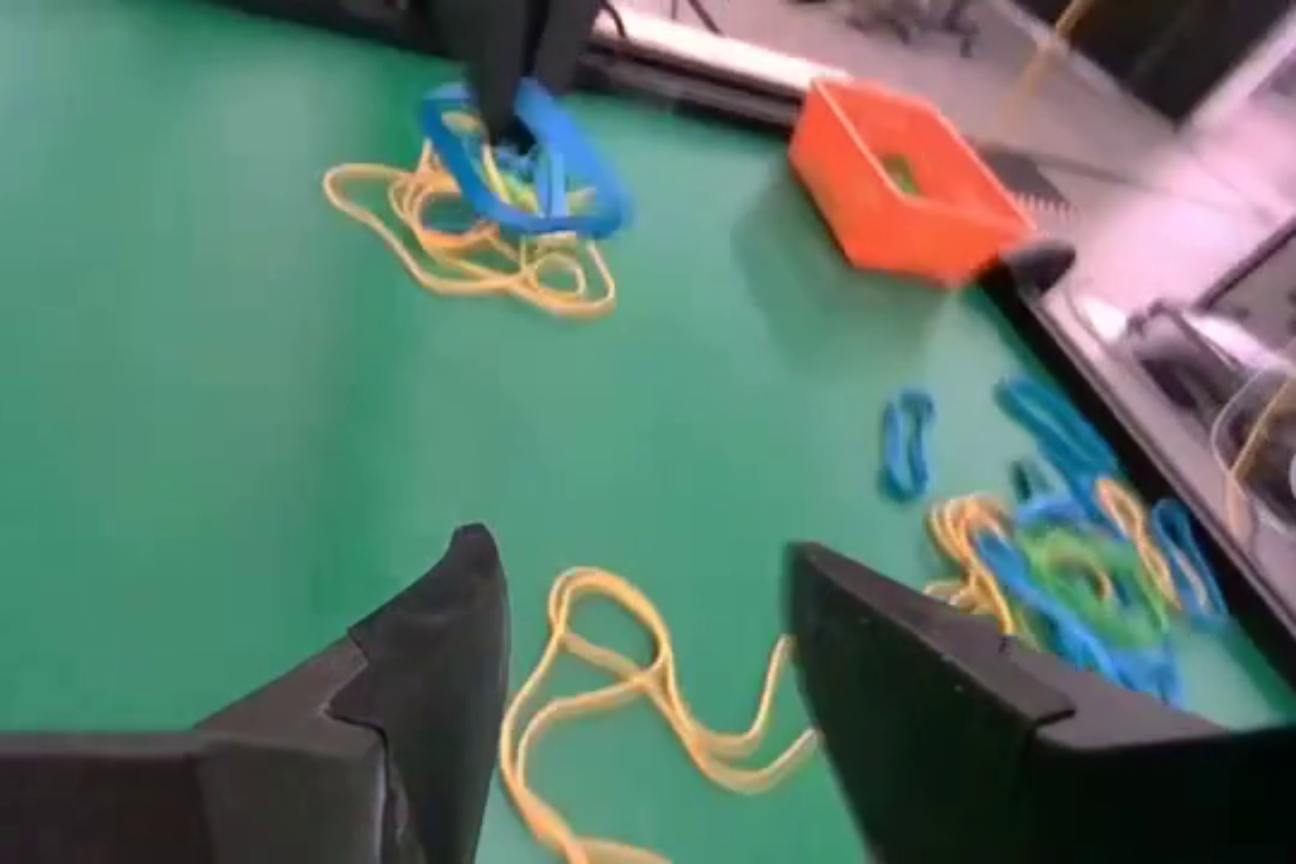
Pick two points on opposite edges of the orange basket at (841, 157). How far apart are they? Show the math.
Physical span ≈ 16.4 cm
Edges: (814, 82), (970, 277)
Span in the image = √((970 − 814)² + (277 − 82)²) = 250 px
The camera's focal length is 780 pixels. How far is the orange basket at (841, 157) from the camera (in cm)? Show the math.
Depth = focal length × physical span / span in the image = 780 × 16.4 / 250 = 51.2 cm
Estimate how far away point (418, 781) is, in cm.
6.3
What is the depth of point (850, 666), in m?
0.087
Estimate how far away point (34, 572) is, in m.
0.209
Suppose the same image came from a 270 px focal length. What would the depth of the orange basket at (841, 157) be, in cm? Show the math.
Depth = focal length × physical span / span in the image = 270 × 16.4 / 250 = 17.7 cm
